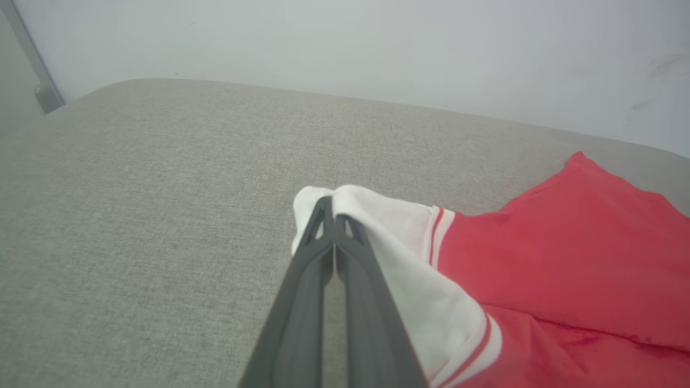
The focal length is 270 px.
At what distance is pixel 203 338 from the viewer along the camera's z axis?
0.483 feet

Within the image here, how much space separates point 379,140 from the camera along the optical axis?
31.7 cm

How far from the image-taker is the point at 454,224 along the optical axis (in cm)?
22.2

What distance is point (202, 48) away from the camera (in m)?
0.569

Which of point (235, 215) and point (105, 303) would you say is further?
point (235, 215)

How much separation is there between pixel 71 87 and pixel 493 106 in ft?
3.519

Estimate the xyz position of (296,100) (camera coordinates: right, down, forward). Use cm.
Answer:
(-7.4, -12.8, 39.2)

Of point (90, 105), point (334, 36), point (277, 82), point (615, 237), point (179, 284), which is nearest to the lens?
point (179, 284)

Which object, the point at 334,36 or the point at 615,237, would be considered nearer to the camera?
the point at 615,237

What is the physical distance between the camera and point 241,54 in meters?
0.575

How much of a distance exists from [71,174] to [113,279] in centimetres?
13.5

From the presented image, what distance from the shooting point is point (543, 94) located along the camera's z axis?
1.998ft

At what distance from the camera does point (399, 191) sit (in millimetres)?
250

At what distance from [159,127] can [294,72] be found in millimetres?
374

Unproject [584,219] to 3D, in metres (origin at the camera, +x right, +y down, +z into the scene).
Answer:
(0.236, 0.033, 0.251)

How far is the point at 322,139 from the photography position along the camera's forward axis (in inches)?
11.98

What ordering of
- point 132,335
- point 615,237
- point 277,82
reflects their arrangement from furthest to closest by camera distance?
point 277,82
point 615,237
point 132,335

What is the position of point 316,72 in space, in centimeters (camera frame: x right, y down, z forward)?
(-6.7, -25.8, 59.6)

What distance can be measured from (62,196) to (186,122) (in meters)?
0.140

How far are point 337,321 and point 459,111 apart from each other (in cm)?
61.8

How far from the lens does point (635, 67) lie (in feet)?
1.823

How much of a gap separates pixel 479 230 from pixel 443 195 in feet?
0.153

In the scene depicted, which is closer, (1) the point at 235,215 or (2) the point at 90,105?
(1) the point at 235,215
